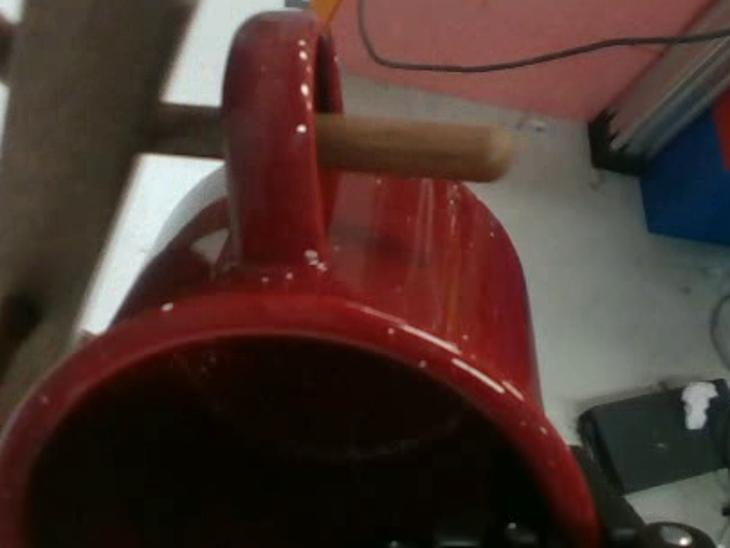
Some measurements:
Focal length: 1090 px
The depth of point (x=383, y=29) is one hundred twenty-four centimetres.
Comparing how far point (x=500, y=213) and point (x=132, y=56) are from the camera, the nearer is point (x=132, y=56).
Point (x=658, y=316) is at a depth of one hundred thirty-four centimetres.
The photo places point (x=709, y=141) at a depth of one hundred thirty-one centimetres.
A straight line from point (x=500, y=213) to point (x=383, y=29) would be twenty-six centimetres long.
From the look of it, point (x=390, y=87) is one hundred thirty-five centimetres from the camera.
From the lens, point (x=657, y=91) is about one hundred thirty-one centimetres away.
